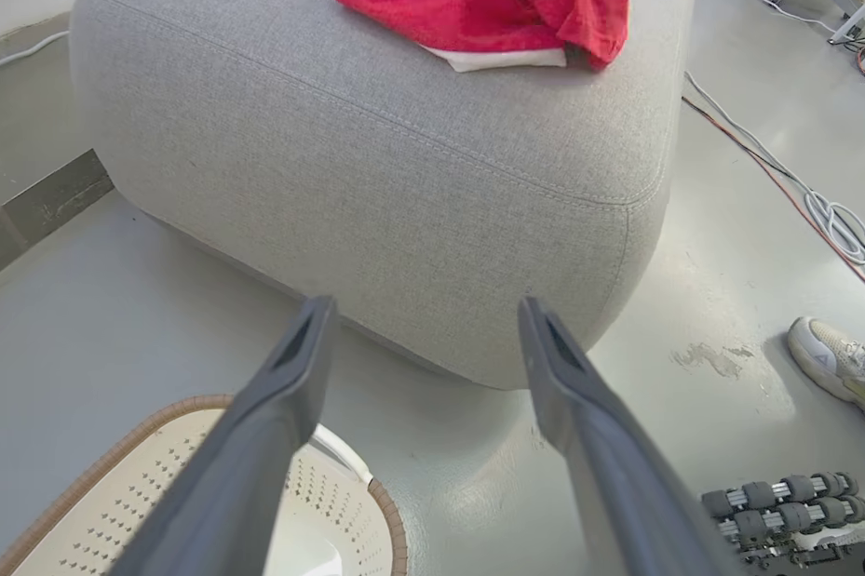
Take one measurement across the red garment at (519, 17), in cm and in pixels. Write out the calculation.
Real span ≈ 19.1 cm
Edge pixels: (371, 17), (627, 17)
Span in the image = 627 - 371 = 256 px
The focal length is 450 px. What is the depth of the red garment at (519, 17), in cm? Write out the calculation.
Distance = focal length × real span / span in the image = 450 × 19.1 / 256 = 33.6 cm
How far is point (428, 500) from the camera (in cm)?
48.6
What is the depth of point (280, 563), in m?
0.41
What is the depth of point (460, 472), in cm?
51.0
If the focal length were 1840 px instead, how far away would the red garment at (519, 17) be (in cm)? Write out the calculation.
Distance = focal length × real span / span in the image = 1840 × 19.1 / 256 = 137.3 cm
